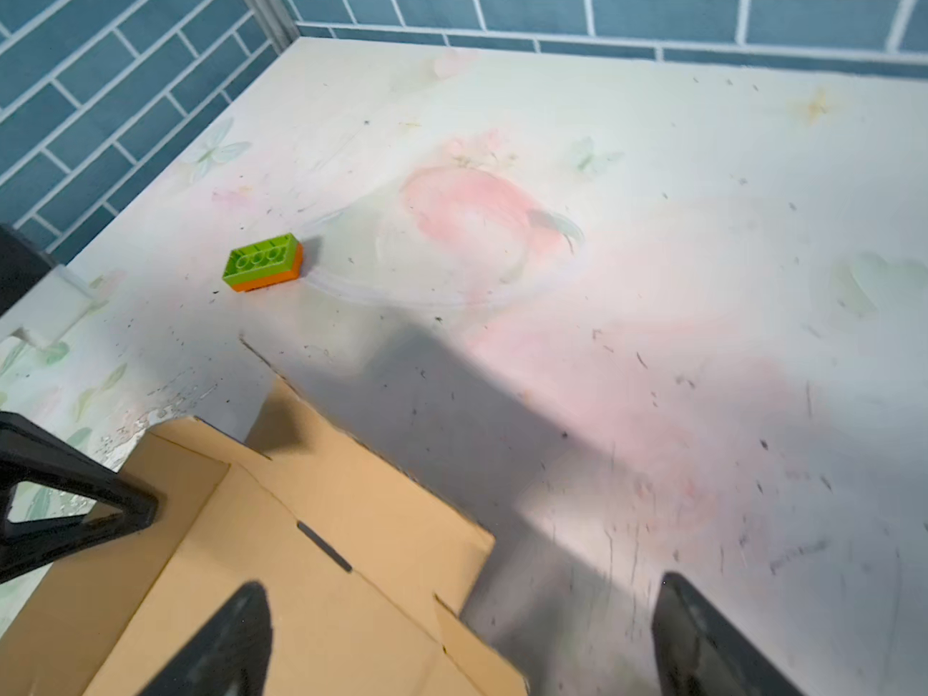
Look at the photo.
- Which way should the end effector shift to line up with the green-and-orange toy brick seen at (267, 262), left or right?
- left
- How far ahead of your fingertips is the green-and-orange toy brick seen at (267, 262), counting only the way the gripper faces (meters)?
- 0.340 meters
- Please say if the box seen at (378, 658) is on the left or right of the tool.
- left
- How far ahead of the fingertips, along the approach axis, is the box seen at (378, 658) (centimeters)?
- 8.1 centimeters
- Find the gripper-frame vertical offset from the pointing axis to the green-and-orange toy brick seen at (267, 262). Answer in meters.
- down by 0.056 meters
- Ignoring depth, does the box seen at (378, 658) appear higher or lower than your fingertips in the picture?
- lower
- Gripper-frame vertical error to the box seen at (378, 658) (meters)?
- down by 0.154 meters
